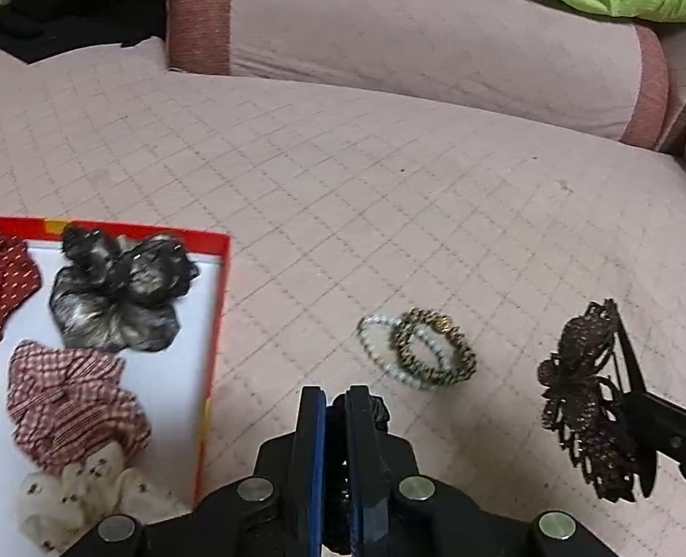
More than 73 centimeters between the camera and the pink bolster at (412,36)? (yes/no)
No.
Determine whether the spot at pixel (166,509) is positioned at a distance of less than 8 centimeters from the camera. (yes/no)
No.
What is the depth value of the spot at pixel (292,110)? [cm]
Approximately 47.7 centimeters.
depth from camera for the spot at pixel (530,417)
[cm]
I'd estimate 28.0 centimeters.
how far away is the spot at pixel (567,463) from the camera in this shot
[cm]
The depth is 25.8 centimeters.
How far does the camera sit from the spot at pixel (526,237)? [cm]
Estimated at 40.0 centimeters.
